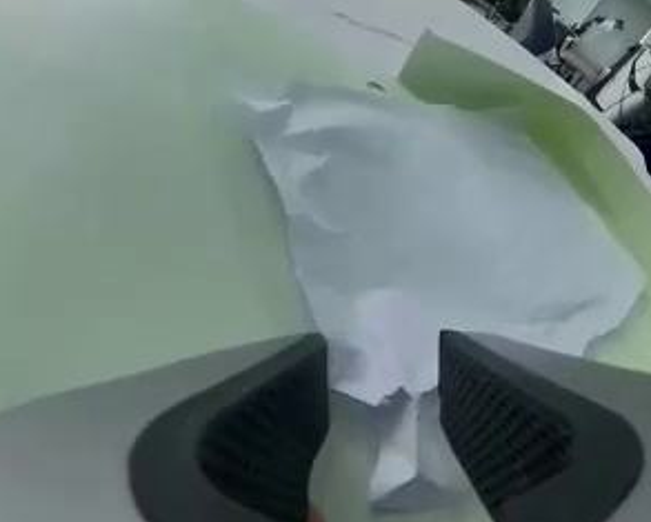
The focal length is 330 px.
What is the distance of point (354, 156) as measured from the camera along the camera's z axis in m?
0.18

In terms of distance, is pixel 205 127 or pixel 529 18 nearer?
pixel 205 127

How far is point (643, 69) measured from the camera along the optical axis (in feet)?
7.16

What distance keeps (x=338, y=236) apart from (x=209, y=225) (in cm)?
5.8

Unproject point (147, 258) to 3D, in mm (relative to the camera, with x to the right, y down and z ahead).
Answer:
(-69, 1, 130)

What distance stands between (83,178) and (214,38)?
138 mm

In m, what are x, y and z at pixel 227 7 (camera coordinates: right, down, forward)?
(-0.087, -0.195, 0.219)

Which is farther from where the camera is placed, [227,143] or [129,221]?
[227,143]

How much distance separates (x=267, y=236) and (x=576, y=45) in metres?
4.70

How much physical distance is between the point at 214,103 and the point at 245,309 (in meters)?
0.12

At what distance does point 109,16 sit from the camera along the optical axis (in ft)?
0.56

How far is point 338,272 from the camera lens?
0.507ft

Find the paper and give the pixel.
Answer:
(429, 209)

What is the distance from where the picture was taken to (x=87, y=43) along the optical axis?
157mm

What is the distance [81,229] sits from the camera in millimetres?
123

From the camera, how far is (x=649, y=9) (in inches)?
133.13

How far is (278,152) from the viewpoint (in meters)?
0.17

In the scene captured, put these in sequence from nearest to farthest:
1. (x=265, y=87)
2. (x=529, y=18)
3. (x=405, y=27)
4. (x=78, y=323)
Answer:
(x=78, y=323)
(x=265, y=87)
(x=405, y=27)
(x=529, y=18)
